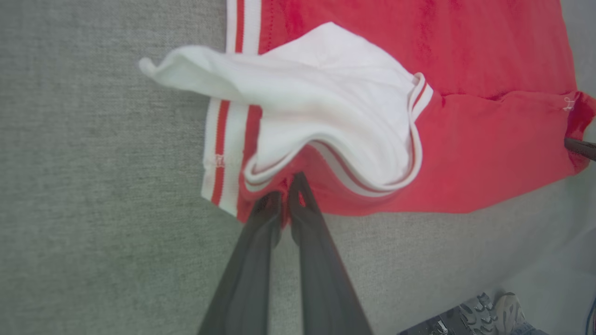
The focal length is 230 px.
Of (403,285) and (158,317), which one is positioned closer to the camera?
(158,317)

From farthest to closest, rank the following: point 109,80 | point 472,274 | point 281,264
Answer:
point 472,274, point 281,264, point 109,80

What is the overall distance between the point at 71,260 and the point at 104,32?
0.107 m

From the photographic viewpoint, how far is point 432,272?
0.580 feet

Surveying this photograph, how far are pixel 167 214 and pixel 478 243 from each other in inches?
9.68

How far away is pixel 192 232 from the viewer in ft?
0.376

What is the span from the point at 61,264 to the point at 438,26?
268 millimetres

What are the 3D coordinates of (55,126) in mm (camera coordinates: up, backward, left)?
(14, -97, 107)

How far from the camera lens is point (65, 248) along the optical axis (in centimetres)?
9.6

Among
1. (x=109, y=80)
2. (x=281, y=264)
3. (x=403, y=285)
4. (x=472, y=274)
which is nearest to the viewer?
(x=109, y=80)

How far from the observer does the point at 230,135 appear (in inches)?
4.18

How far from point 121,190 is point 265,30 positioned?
10.6cm

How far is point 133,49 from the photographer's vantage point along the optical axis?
0.355 ft

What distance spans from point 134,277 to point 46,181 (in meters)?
0.058

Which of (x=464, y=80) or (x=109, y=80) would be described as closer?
(x=109, y=80)

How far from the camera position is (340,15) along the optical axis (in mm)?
136

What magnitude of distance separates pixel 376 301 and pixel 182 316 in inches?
4.86

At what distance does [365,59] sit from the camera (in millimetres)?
127

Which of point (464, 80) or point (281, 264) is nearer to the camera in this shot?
point (281, 264)

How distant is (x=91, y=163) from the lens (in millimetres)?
101

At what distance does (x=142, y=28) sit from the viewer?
0.361 feet

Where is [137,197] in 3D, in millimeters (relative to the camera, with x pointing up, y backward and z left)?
(-18, -106, 75)

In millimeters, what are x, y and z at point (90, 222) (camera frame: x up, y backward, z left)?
(-29, -100, 93)
